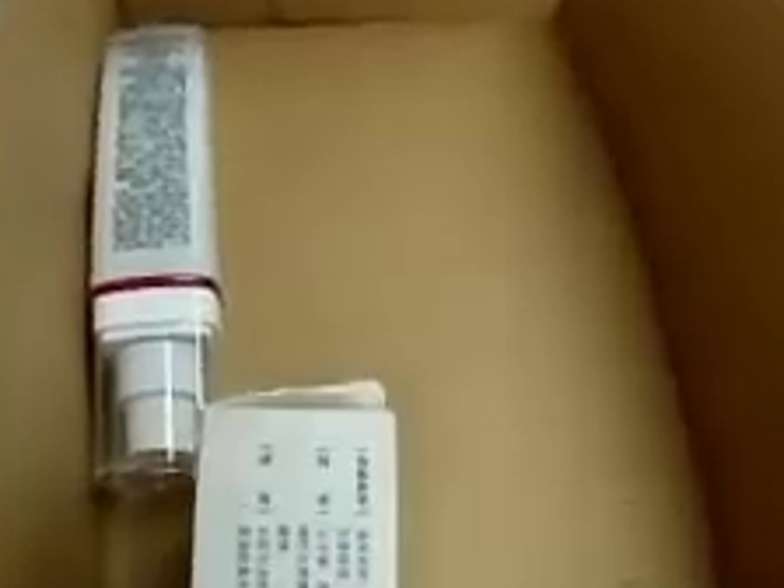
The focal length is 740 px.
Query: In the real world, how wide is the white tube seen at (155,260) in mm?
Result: 27 mm
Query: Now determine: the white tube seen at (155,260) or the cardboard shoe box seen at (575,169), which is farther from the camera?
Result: the cardboard shoe box
